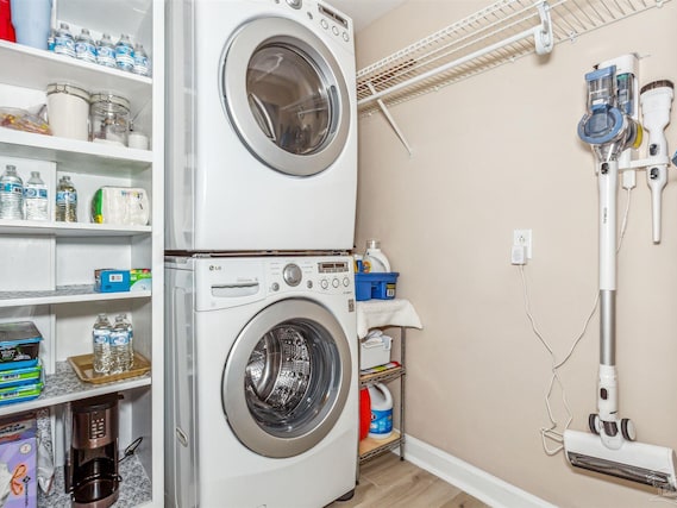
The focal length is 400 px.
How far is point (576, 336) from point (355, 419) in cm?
91

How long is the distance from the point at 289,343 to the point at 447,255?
85cm

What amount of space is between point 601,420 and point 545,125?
3.54 ft

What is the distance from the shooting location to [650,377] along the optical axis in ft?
4.32

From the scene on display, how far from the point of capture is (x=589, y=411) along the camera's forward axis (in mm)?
1449

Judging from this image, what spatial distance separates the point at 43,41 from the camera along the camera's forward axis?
1.28m

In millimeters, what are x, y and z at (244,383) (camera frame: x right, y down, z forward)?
(-318, 438, 1335)

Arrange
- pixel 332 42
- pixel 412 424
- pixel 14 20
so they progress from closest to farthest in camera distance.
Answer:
pixel 14 20 → pixel 332 42 → pixel 412 424

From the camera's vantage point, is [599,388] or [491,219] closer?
[599,388]

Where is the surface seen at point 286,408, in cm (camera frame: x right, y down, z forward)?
(-21, 61, 157)

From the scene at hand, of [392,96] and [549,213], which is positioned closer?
[549,213]

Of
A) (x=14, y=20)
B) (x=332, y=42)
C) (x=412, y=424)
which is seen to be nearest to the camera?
(x=14, y=20)

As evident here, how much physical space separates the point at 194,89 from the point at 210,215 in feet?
1.35

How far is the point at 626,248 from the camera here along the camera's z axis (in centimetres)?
136

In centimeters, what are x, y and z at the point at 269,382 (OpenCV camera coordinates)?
(-28, 52, 160)

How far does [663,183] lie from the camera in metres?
1.27

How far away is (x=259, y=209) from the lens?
54.9 inches

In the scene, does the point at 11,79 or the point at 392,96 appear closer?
the point at 11,79

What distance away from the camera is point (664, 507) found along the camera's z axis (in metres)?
1.28

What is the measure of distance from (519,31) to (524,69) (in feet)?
0.61

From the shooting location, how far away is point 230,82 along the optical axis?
4.23ft

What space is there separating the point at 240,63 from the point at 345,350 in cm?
111

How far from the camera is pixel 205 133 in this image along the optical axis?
1273 millimetres
